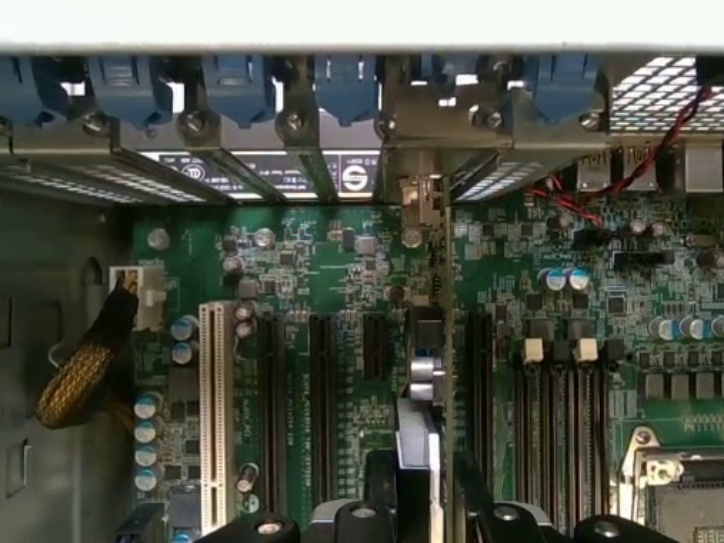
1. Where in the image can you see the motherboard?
607,290
